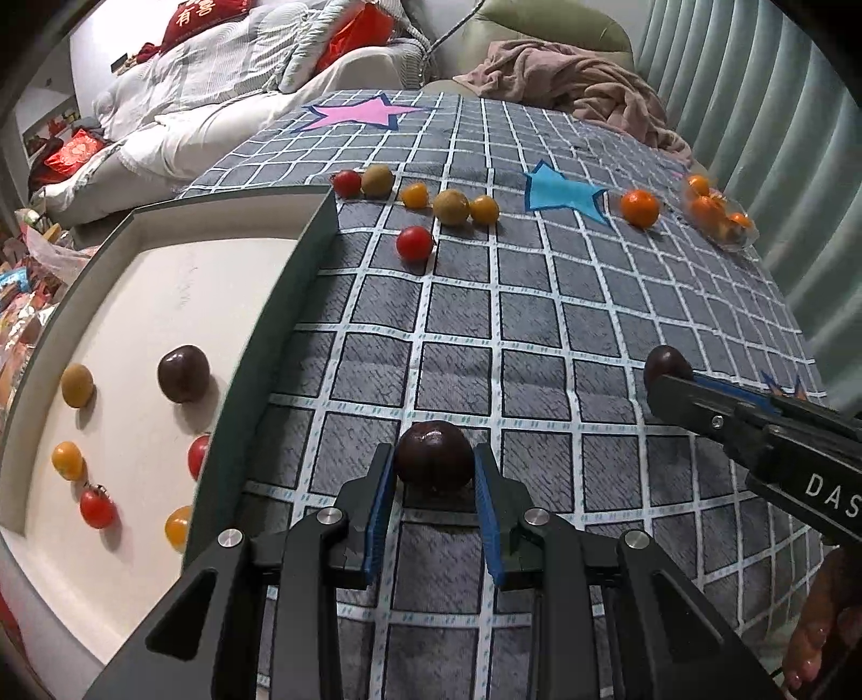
From the middle of the image, which direction, right or left, should a sideways sweep go so that it reaches the border having never met the tray seen at 214,273?
A) left
B) right
B) right
Suppose the image is rotated 180 degrees. Which of the dark fruit seen at 432,457 or the red tomato seen at 414,244 would end up nearer the bottom edge?
A) the red tomato
B) the dark fruit
A) the red tomato
